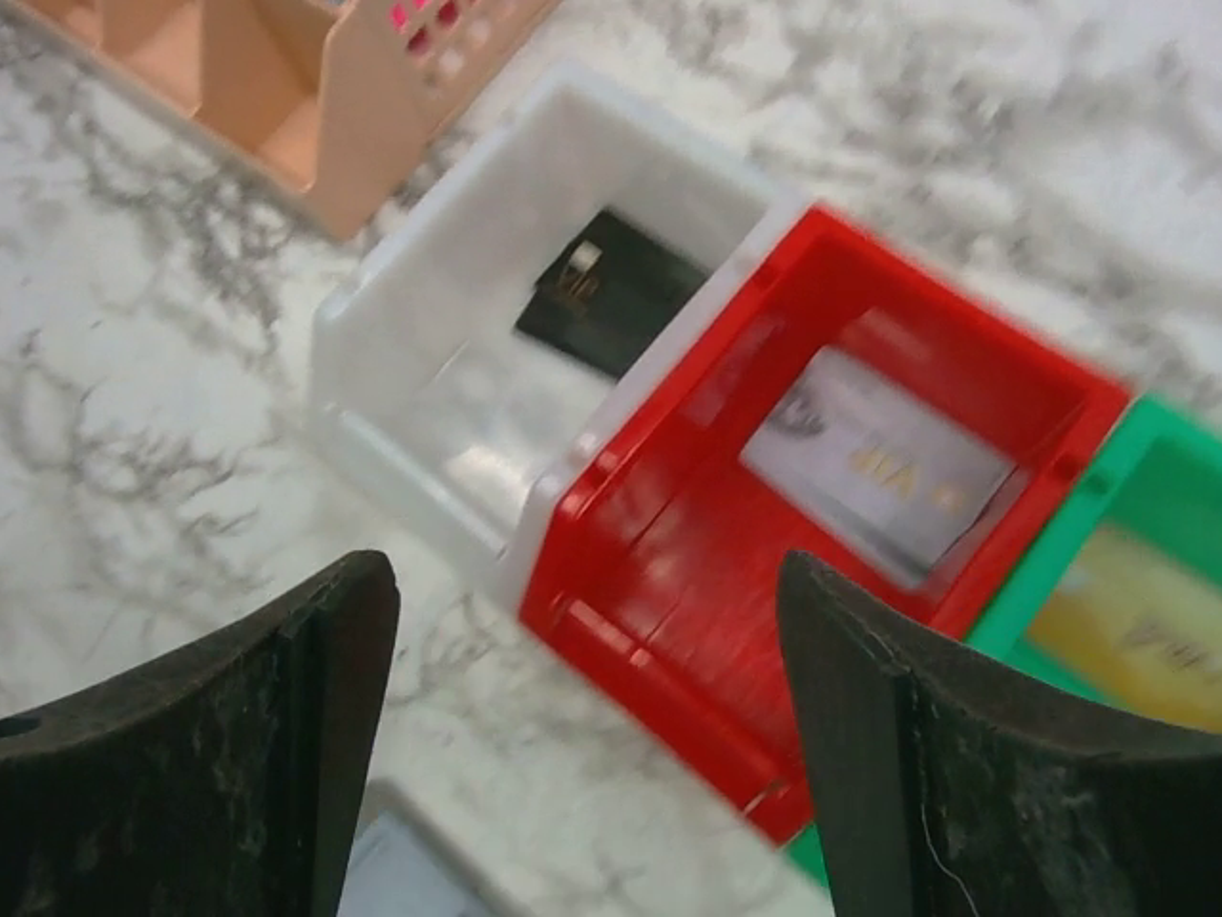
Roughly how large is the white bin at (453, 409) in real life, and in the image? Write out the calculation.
Physical size ≈ 18.6 cm
Opposite edges: (382, 505), (667, 115)
Apparent size = √((667 - 382)² + (505 - 115)²) = 483 px
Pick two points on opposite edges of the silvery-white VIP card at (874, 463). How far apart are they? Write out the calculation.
Physical size ≈ 6.4 cm
Opposite edges: (826, 528), (920, 403)
Apparent size = √((920 - 826)² + (528 - 403)²) = 156 px
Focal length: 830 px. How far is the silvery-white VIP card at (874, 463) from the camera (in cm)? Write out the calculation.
Depth = focal length × physical size / apparent size = 830 × 6.4 / 156 = 34.1 cm
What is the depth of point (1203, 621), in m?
0.293
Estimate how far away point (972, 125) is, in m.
0.376
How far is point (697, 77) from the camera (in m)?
0.406
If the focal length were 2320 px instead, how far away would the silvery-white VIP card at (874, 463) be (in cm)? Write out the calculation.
Depth = focal length × physical size / apparent size = 2320 × 6.4 / 156 = 95.2 cm
